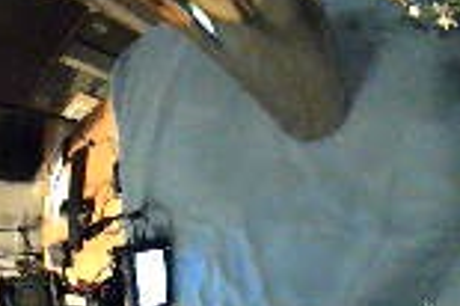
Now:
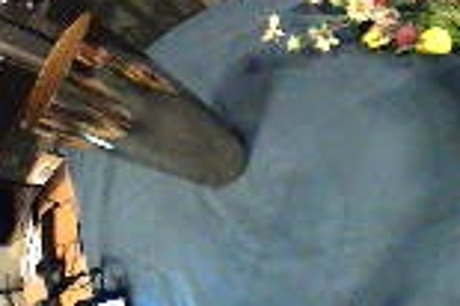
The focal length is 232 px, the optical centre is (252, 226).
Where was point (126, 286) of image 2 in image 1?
[169, 237]
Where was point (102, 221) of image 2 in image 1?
[149, 161]
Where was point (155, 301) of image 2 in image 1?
[203, 258]
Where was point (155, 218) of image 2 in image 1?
[218, 165]
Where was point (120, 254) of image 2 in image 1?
[166, 200]
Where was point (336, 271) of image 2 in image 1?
[422, 256]
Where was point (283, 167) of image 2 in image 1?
[383, 134]
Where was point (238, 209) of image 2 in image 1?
[326, 168]
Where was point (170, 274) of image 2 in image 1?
[227, 230]
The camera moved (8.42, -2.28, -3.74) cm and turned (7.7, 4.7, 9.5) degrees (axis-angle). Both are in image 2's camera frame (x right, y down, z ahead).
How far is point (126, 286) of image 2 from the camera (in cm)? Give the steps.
In image 1: (169, 237)
Lens distortion: too large to triangulate
Estimated depth: about 45.3 cm
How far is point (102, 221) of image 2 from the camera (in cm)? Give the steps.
In image 1: (149, 161)
Lens distortion: too large to triangulate
Estimated depth: about 48.9 cm
